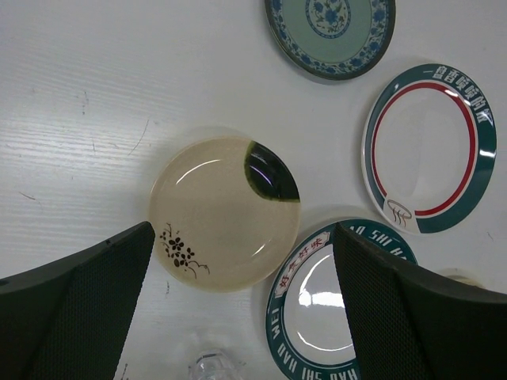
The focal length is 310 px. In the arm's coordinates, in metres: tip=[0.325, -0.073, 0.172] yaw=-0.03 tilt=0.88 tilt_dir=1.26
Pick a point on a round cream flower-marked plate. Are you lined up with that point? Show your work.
Round cream flower-marked plate: pixel (224, 202)
Spot straight below the gripper: (196, 202)
Offset right in the picture ≈ 0.028 m
Offset up in the picture ≈ -0.001 m
Picture right, in the arm's axes = (cos(yaw), sin(yaw)) = (cos(-0.03), sin(-0.03)) = (1.000, -0.030)
Picture up, in the arm's axes = (-sin(yaw), cos(yaw)) = (0.030, 1.000)
Move = offset right × picture right + offset up × picture up = 0.028 × (1.000, -0.030) + (-0.001) × (0.030, 1.000) = (0.028, -0.002) m
New position = tip + move = (0.325, -0.073) + (0.028, -0.002) = (0.353, -0.075) m
Distance to move = √(0.028² + (-0.002)²) = 0.028 m
Lined up (within 0.02 m)? 0.028 ≥ 0.02, so no
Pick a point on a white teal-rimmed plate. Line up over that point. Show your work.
White teal-rimmed plate: pixel (428, 152)
Spot straight below the gripper: (196, 202)
Offset right in the picture ≈ 0.279 m
Offset up in the picture ≈ 0.055 m
Picture right, in the arm's axes = (cos(yaw), sin(yaw)) = (cos(-0.03), sin(-0.03)) = (1.000, -0.030)
Picture up, in the arm's axes = (-sin(yaw), cos(yaw)) = (0.030, 1.000)
Move = offset right × picture right + offset up × picture up = 0.279 × (1.000, -0.030) + 0.055 × (0.030, 1.000) = (0.281, 0.047) m
New position = tip + move = (0.325, -0.073) + (0.281, 0.047) = (0.606, -0.026) m
Distance to move = √(0.281² + 0.047²) = 0.285 m
Lined up to begin with (within 0.02 m)? 0.285 ≥ 0.02, so no
